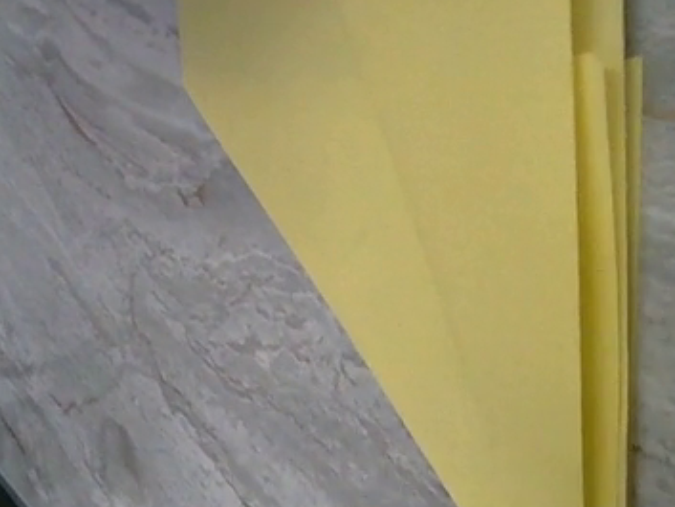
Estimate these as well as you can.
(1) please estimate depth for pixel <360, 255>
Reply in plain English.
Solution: The distance between the lens and pixel <360, 255> is 128mm.
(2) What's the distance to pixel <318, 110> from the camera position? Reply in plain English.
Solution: Seen from the camera, pixel <318, 110> lies at a depth of 127mm.
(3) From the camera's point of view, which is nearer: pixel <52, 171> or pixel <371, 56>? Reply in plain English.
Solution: Looking at pixel <52, 171> and pixel <371, 56>, the camera sits closer to pixel <371, 56>.
